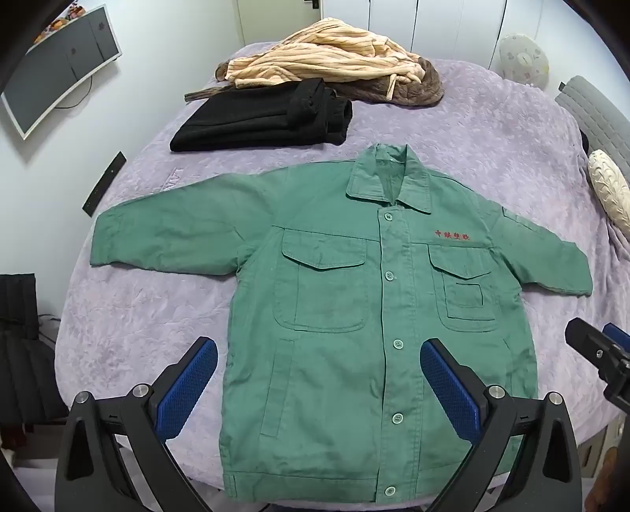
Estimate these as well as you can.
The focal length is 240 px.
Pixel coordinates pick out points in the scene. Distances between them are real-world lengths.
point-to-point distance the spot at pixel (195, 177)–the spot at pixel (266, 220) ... 23.2 centimeters.
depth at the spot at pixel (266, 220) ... 39.3 centimeters.
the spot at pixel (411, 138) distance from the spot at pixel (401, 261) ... 36.5 centimeters.
